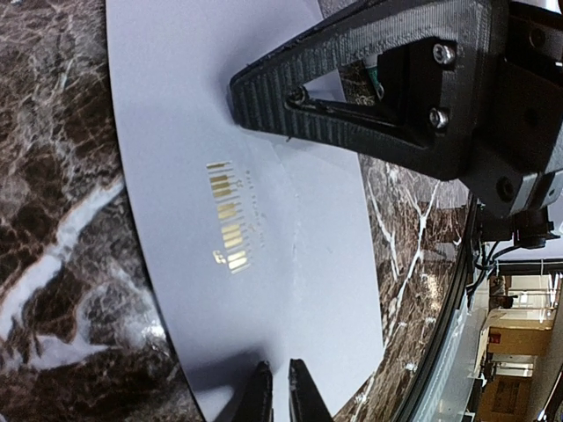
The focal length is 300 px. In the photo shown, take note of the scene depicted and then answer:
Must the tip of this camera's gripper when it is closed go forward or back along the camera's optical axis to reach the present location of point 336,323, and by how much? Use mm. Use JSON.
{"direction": "forward", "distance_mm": 35}

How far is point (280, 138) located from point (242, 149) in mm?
19

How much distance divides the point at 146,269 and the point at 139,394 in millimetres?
35

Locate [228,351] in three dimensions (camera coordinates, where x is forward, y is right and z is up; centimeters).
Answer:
(8.6, -1.4, -4.3)

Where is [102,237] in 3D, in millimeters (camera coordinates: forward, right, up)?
(64, -41, -6)

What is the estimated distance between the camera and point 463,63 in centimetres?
6.7

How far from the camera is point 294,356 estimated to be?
10.7cm

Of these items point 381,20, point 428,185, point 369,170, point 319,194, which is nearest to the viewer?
point 381,20

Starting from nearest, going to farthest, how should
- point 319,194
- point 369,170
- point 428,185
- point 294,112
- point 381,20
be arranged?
point 381,20 < point 294,112 < point 319,194 < point 369,170 < point 428,185

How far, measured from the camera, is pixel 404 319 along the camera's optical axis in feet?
0.62

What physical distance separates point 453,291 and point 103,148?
0.37 meters

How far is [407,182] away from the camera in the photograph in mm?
202

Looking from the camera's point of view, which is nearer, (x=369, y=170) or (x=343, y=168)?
(x=343, y=168)

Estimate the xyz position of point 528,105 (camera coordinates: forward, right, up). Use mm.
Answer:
(64, 76, 32)

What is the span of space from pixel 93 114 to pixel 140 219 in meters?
0.03

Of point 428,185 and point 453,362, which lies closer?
point 428,185

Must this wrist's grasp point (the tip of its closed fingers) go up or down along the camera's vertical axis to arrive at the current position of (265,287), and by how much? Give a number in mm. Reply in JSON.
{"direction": "up", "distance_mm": 29}

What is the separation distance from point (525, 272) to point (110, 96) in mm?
872

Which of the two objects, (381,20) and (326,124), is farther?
(326,124)

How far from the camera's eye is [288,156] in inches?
4.38

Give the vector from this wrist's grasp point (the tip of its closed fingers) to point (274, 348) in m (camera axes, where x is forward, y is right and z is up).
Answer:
(0.007, -0.002, 0.006)

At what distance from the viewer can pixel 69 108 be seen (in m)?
0.06

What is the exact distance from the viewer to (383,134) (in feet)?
0.29

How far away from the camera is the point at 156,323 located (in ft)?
0.23

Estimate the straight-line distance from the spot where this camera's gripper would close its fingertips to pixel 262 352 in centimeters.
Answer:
1.0

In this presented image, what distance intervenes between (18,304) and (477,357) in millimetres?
793

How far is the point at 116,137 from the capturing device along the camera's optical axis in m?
0.07
